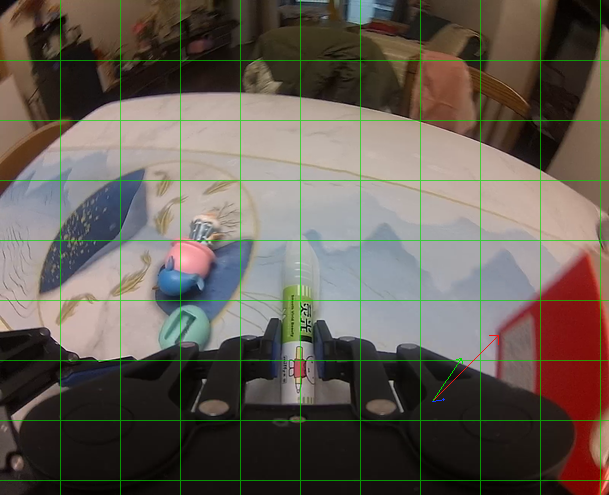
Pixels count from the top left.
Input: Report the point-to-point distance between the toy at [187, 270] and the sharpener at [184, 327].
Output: 0.040 metres
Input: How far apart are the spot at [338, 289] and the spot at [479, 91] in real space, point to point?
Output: 0.948 metres
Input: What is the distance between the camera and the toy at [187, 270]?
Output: 0.188 metres
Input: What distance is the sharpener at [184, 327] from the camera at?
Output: 0.173 metres
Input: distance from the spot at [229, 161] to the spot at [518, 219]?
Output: 0.351 metres
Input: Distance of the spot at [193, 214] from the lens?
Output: 0.255 metres
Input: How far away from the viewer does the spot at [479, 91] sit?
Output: 0.685 metres
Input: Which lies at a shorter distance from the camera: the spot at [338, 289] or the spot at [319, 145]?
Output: The spot at [338, 289]
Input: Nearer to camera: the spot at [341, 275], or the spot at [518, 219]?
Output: The spot at [341, 275]
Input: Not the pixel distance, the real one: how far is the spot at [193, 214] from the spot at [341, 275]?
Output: 0.148 metres
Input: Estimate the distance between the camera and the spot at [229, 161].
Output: 0.304 metres
